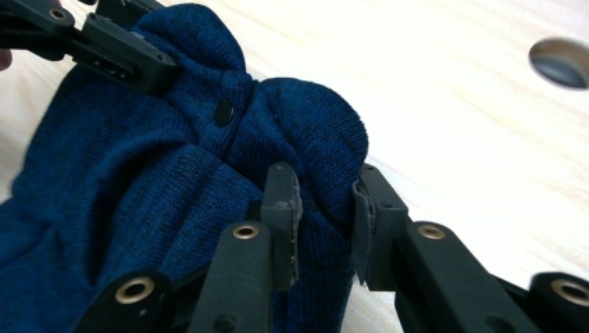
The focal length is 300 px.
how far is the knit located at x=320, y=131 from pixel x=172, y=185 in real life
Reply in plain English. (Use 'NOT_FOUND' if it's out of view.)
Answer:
The estimated distance from the knit located at x=320, y=131 to pixel x=172, y=185 is 5.4 cm.
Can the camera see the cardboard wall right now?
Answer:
Nope
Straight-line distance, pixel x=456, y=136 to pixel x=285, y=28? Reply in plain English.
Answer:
A string stretched from pixel x=456, y=136 to pixel x=285, y=28 would measure 15.6 cm.
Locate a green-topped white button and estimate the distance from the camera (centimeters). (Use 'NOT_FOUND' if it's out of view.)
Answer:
NOT_FOUND
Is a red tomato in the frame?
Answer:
Nope
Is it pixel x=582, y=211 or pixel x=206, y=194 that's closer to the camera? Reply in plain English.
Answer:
When pixel x=582, y=211 and pixel x=206, y=194 are compared by distance to the camera, the closer is pixel x=206, y=194.
